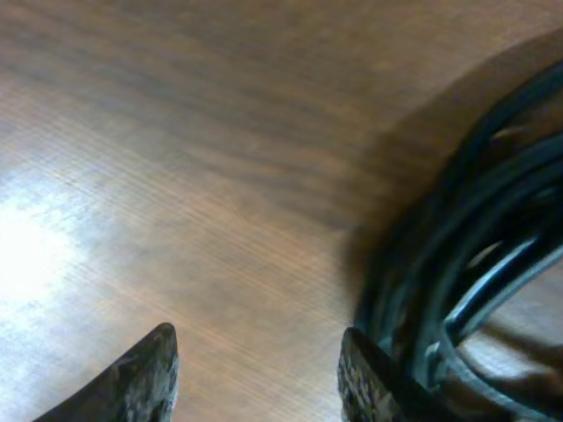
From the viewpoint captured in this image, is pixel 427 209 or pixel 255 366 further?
pixel 255 366

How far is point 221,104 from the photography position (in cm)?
12.1

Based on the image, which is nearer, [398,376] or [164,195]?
[398,376]

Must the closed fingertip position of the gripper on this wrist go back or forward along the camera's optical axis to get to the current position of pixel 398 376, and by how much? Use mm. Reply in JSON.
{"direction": "back", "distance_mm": 25}

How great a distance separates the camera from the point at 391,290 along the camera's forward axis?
0.389 ft

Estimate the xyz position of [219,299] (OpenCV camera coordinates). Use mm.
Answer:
(-22, 32, 136)

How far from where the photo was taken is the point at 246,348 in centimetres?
13.8

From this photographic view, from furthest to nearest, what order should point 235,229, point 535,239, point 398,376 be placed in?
point 235,229
point 535,239
point 398,376

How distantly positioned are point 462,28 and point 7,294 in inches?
7.53

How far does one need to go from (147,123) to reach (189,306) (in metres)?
0.067

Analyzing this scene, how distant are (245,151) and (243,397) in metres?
0.092

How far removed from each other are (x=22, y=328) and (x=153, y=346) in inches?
4.64

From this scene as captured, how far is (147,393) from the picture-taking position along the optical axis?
6.6cm

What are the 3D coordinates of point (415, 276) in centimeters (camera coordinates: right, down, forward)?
(4.0, 1.9, 11.4)

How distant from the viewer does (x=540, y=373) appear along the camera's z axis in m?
0.121

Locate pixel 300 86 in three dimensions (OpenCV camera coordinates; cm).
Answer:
(0.6, -3.8, 11.5)

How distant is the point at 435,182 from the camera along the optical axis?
0.114 meters

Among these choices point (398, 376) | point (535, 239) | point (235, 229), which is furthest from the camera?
point (235, 229)

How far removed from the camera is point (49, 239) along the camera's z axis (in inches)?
5.67

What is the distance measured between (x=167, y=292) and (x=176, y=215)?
0.030 metres

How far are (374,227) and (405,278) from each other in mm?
18

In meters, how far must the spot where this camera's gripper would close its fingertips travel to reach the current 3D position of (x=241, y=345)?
0.047

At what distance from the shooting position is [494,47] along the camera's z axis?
10.4 cm

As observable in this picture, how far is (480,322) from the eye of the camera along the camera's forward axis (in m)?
0.115

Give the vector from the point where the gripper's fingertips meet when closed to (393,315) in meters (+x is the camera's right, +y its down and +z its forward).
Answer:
(0.039, -0.002, 0.023)

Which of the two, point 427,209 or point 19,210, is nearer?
point 427,209

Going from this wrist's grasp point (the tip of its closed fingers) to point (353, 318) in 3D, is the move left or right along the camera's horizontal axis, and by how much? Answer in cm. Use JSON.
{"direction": "right", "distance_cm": 2.9}
